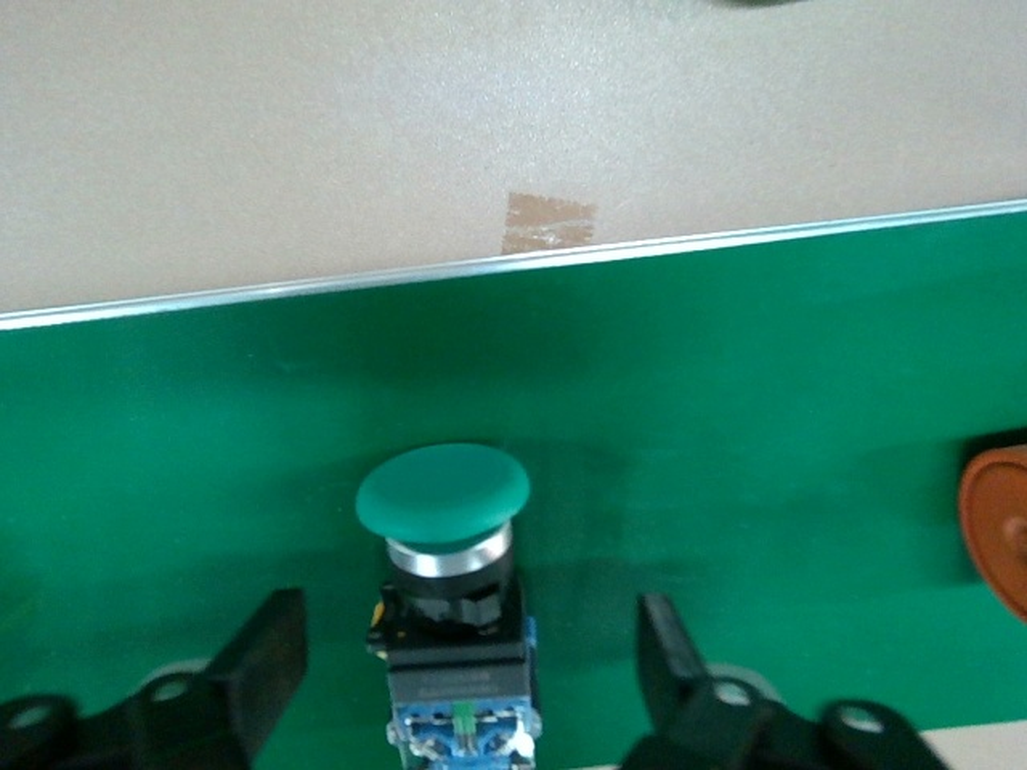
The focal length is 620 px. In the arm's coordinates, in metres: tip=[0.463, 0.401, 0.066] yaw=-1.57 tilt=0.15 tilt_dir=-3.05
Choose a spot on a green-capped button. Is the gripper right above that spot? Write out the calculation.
Green-capped button: at (443, 493)
Spot straight below the gripper: (476, 613)
Gap right in the image: about -0.006 m
Gap up in the image: about 0.040 m
Image right, in the arm's axes = (cos(yaw), sin(yaw)) = (cos(-1.57), sin(-1.57)) = (0.001, -1.000)
Image up, in the arm's axes = (-sin(yaw), cos(yaw)) = (1.000, 0.001)
Move = gap right * image right + gap up * image up = -0.006 * (0.001, -1.000) + 0.040 * (1.000, 0.001) = (0.040, 0.006) m
Target = tip + move = (0.463, 0.401) + (0.040, 0.006) = (0.503, 0.407) m
Distance to move = sqrt(0.040^2 + 0.006^2) = 0.040 m
Lined up (within 0.02 m)? 0.040 >= 0.02, so no
